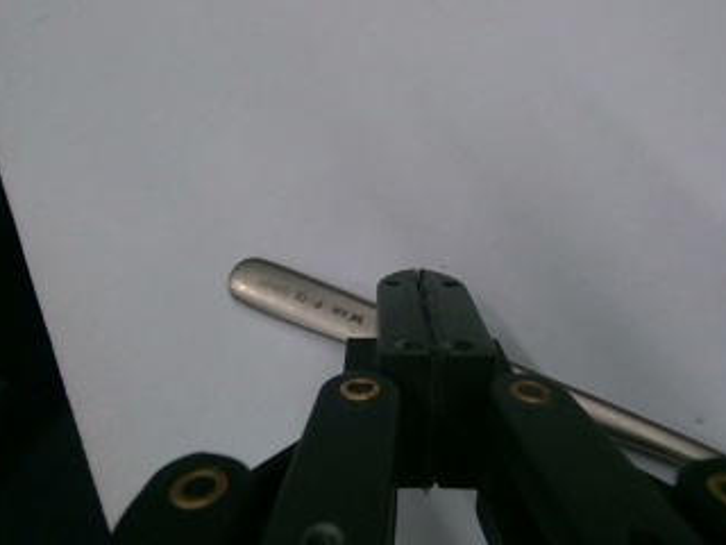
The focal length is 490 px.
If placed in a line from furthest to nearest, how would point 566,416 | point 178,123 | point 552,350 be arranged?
point 178,123
point 552,350
point 566,416

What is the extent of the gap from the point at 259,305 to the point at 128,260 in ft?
0.144

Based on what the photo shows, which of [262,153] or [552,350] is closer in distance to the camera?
[552,350]

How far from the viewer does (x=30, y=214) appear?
0.490ft

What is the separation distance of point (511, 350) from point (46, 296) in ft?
0.408

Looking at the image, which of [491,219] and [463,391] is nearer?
[463,391]

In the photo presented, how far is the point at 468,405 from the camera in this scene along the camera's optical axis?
0.237 feet

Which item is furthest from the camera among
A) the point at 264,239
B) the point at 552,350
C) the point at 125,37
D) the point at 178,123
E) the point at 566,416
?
the point at 125,37

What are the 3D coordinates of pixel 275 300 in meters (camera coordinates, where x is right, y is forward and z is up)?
(-0.021, 0.122, -0.007)

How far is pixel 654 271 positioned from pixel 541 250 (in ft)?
0.085

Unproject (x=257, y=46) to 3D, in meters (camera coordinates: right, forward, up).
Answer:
(-0.035, 0.166, 0.076)

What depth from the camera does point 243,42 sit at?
167mm

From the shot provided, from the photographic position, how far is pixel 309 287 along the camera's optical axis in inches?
4.77

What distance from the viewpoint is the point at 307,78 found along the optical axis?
156 mm

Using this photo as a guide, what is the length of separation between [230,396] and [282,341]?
0.018m

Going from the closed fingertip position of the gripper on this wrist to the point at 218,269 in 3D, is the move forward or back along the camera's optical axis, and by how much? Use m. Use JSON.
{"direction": "forward", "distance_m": 0.020}

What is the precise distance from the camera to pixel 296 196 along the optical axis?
0.138m

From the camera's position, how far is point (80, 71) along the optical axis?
0.174m

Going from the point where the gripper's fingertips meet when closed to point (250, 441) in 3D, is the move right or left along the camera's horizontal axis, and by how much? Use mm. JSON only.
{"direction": "left", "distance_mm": 35}

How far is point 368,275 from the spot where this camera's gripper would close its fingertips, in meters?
0.016

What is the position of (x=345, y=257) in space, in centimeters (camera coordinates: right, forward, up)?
(-0.4, 12.8, 0.4)

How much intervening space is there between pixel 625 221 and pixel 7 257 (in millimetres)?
269

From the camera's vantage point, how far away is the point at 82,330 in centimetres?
13.1

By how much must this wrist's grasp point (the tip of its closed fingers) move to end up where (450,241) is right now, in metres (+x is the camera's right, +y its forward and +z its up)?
(0.012, 0.013, 0.014)

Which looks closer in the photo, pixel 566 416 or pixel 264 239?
pixel 566 416

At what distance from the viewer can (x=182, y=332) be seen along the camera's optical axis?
0.126 metres
